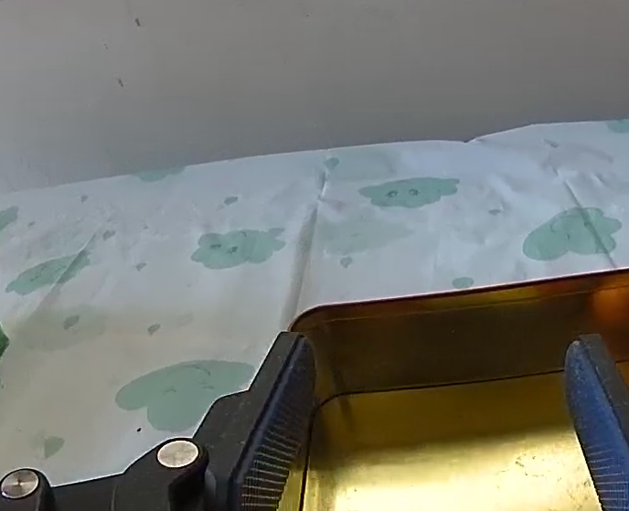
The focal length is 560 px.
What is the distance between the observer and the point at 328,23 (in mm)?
533

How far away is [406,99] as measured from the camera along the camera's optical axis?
0.560 m

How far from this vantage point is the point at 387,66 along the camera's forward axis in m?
0.545

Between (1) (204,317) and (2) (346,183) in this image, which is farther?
(2) (346,183)

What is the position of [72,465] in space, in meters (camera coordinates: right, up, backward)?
(-0.112, -0.094, -0.225)

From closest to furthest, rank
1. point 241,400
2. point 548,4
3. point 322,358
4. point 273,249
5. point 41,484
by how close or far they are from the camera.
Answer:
1. point 41,484
2. point 241,400
3. point 322,358
4. point 273,249
5. point 548,4

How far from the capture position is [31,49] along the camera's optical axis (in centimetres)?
60.4

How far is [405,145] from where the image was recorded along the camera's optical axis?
441 mm

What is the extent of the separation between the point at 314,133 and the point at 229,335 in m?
0.359

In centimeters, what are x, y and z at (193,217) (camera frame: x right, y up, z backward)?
(-9.0, 2.6, -40.7)

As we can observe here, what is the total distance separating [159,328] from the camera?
30.0 centimetres

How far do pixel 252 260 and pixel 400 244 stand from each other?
0.090 metres

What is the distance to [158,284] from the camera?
1.112 feet

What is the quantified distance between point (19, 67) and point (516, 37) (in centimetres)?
59.5

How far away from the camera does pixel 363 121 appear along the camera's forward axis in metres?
0.581

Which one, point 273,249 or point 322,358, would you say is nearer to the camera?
point 322,358

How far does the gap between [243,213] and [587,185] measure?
23.8cm

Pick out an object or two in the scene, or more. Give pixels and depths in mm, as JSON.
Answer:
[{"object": "shallow gold metal tray", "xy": [452, 347], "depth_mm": 212}]
